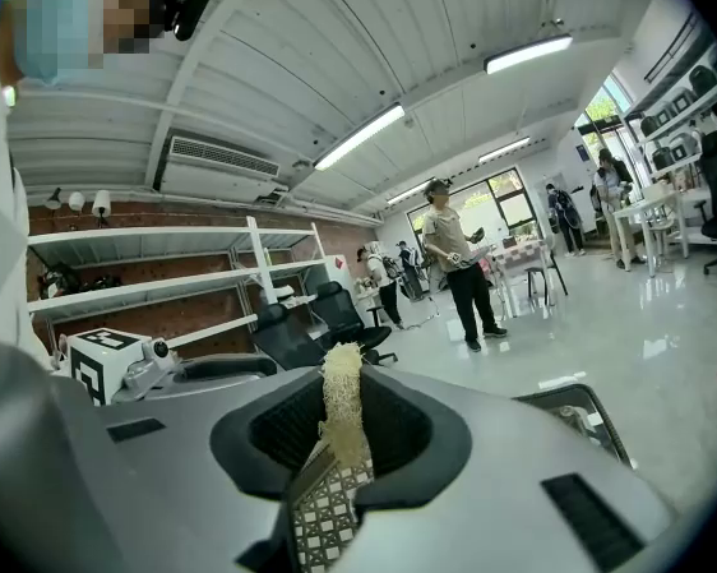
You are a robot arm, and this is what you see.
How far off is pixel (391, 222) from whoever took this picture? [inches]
202.8

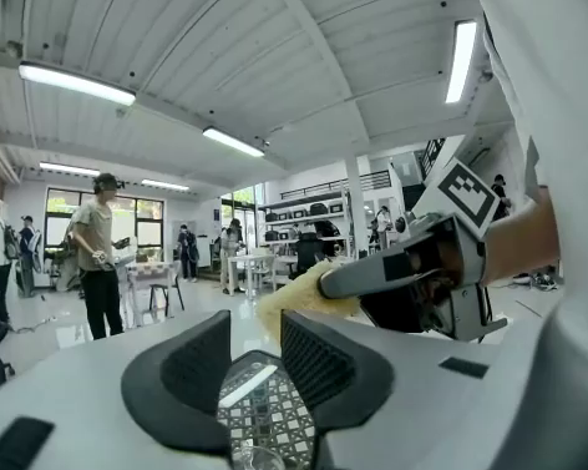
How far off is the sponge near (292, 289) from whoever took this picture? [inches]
6.6

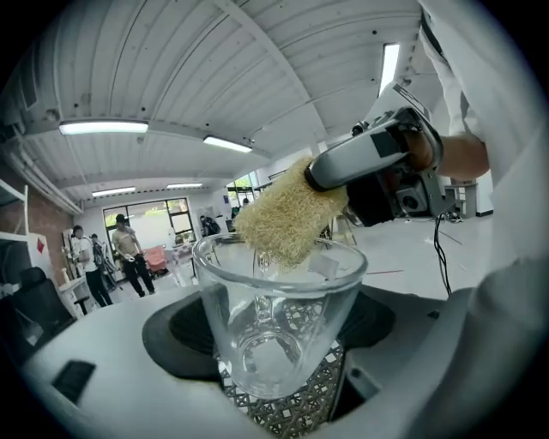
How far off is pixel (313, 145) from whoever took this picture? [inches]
129.3

